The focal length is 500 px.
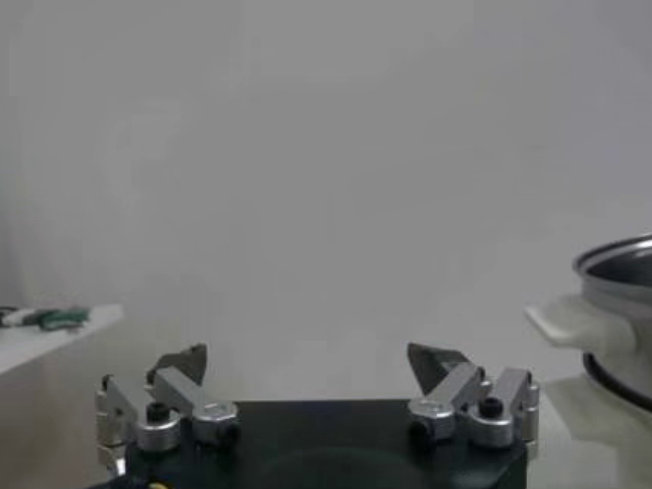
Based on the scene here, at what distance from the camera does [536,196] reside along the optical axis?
0.69 m

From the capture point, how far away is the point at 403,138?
699 millimetres

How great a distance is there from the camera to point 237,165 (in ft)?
2.39

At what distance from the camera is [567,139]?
0.67m

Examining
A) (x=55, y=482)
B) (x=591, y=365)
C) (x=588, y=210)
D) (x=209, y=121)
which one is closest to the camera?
(x=591, y=365)

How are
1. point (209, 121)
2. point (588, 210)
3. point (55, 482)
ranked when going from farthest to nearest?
1. point (55, 482)
2. point (209, 121)
3. point (588, 210)

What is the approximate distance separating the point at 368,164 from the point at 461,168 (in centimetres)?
12.5

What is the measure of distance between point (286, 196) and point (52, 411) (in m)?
0.54

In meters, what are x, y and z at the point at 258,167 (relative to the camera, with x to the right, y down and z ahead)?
(-0.100, -0.113, 0.726)

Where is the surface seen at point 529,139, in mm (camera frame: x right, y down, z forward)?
(265, -138, 679)

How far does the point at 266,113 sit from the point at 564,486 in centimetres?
56.4

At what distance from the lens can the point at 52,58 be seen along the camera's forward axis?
29.60 inches

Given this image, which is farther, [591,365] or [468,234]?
[468,234]

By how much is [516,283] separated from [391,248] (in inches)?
6.77

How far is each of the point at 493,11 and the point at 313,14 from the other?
0.24 metres

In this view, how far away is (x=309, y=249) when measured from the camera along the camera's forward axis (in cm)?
72.8

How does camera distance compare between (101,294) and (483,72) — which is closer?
(483,72)

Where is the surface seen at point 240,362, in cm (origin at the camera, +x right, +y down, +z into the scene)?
(-13.1, 17.9, 75.5)

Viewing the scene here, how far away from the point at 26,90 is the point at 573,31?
80.4cm

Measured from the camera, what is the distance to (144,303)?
2.510 feet

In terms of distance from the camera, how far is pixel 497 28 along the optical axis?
26.50 inches

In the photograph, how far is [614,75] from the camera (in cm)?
66.0
